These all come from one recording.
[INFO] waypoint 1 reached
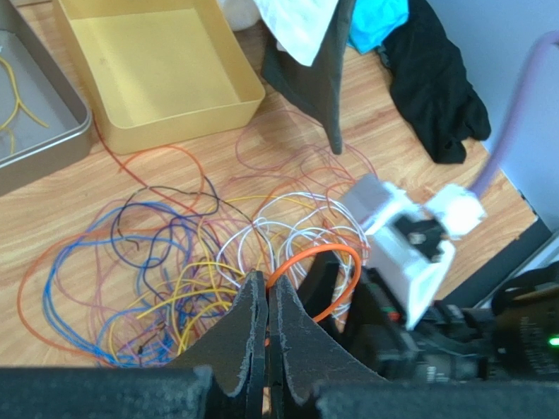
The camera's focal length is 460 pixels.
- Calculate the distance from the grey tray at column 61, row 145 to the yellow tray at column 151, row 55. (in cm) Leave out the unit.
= 19.4
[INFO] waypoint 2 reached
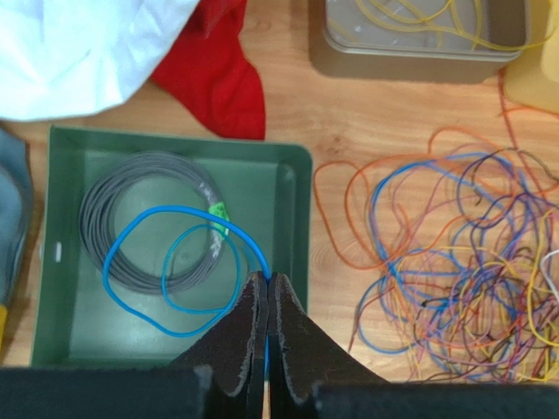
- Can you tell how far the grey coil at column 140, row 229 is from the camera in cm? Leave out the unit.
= 39.1
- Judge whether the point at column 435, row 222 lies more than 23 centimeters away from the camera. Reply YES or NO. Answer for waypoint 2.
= YES
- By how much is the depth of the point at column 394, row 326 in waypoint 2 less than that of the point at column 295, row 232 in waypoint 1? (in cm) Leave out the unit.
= 12.9
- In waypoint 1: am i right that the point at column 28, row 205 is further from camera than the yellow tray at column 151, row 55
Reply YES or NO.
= NO
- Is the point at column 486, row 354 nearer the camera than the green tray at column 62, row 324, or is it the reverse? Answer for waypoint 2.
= green tray at column 62, row 324
